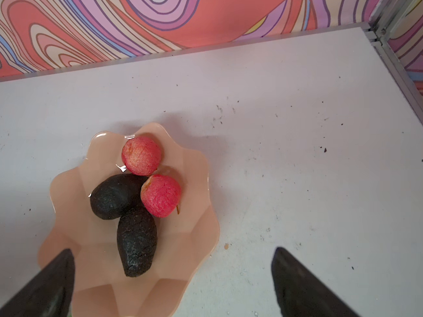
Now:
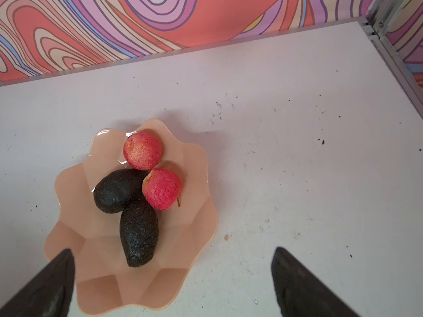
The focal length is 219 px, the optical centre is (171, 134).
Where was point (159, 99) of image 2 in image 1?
[158, 101]
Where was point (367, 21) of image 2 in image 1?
[370, 27]
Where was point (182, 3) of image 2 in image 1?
[184, 2]
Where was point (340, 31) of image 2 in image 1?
[342, 36]
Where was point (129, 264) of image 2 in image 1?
[127, 274]
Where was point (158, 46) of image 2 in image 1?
[158, 46]
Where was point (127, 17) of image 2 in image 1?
[127, 16]
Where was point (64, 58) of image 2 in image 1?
[61, 56]
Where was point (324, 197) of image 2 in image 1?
[326, 207]
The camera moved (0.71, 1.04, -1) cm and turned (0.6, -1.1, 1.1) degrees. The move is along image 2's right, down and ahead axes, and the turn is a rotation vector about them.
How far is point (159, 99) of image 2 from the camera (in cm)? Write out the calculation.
Match in image 1: (158, 101)
Lens distortion: small
Without the rotation = (158, 101) rotated by (-0.6, 1.1, -1.1) degrees = (162, 104)
Shift in y = 104 - 99 = 5 px, too small to triangulate
Estimated depth ≈ 46.9 cm
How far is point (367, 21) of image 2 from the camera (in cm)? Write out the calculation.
Match in image 1: (370, 27)
Lens distortion: small, but non-square pixels can throw off triangulation
Estimated depth ≈ 46.7 cm
